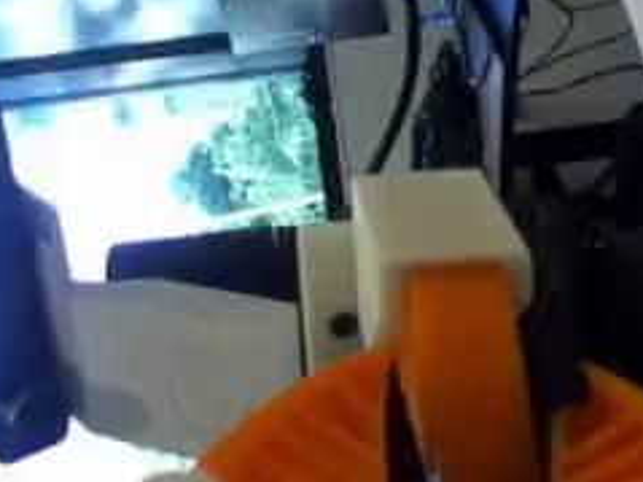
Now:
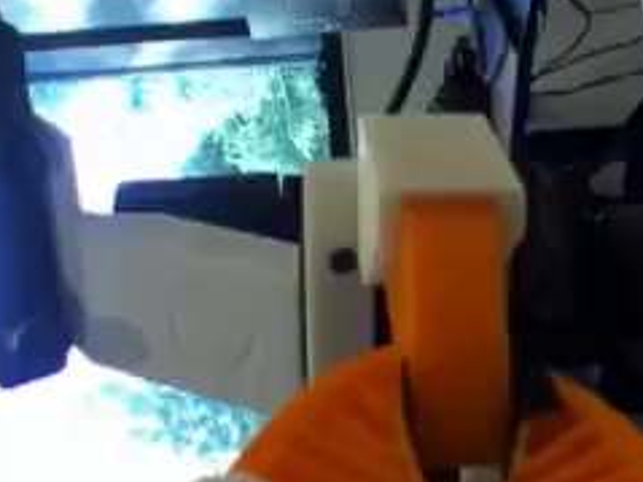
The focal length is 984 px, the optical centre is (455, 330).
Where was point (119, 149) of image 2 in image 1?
[106, 167]
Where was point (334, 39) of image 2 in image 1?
[318, 51]
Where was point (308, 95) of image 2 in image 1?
[293, 102]
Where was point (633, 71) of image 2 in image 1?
[620, 66]
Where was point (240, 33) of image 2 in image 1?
[223, 48]
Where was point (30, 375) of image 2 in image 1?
[30, 449]
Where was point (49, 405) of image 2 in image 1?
hidden
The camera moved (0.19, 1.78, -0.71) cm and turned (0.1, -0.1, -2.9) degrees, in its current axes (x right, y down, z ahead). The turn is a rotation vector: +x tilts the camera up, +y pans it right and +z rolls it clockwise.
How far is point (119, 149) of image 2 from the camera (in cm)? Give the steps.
In image 1: (106, 167)
Lens distortion: small
Corrected for the turn = (106, 167) rotated by (-0.1, 0.1, 2.9) degrees = (117, 151)
Disparity in x = 117 - 119 = -2 px, too small to triangulate
Estimated depth ~ 295.3 cm
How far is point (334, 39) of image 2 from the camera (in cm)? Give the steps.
In image 1: (318, 51)
Lens distortion: small
Corrected for the turn = (318, 51) rotated by (-0.1, 0.1, 2.9) degrees = (334, 46)
Disparity in y = 46 - 39 = 7 px, too small to triangulate
Estimated depth ~ 273.1 cm
